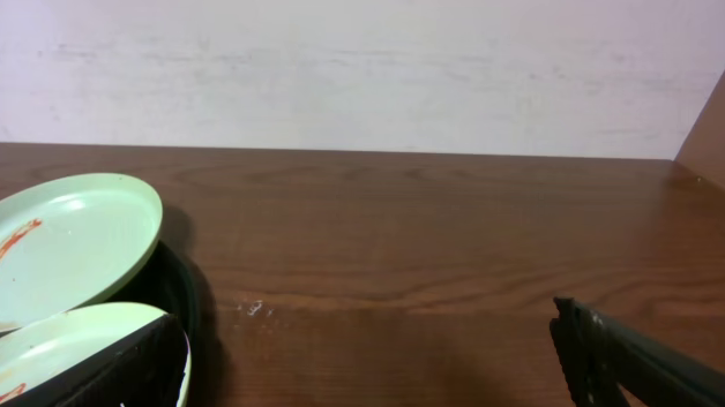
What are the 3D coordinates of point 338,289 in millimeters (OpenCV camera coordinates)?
(-22, 80, 345)

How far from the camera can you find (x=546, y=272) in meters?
0.379

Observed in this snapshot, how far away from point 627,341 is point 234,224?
407mm

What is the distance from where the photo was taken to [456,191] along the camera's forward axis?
0.519m

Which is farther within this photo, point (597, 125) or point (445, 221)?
point (597, 125)

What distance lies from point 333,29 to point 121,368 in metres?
0.531

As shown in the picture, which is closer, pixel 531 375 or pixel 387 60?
pixel 531 375

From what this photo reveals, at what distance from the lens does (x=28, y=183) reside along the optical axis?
1.594 feet

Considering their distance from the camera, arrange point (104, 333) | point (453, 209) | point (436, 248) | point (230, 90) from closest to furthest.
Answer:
1. point (104, 333)
2. point (436, 248)
3. point (453, 209)
4. point (230, 90)

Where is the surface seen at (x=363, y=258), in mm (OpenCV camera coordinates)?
(1, 57, 386)

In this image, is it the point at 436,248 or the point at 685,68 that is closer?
the point at 436,248

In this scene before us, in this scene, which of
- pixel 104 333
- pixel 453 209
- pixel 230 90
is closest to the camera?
pixel 104 333

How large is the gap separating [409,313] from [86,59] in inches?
22.50

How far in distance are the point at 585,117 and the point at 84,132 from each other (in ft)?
2.646

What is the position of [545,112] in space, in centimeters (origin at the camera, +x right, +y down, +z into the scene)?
(29.4, -14.6, 59.9)

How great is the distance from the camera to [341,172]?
55.4 cm

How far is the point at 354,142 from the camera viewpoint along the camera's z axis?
0.616 metres

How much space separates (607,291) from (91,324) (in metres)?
0.441

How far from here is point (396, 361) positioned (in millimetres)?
284

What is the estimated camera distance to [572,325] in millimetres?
88

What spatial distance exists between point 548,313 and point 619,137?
1.468 feet

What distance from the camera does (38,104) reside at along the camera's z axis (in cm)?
56.2

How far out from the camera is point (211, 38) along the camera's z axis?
1.714 ft
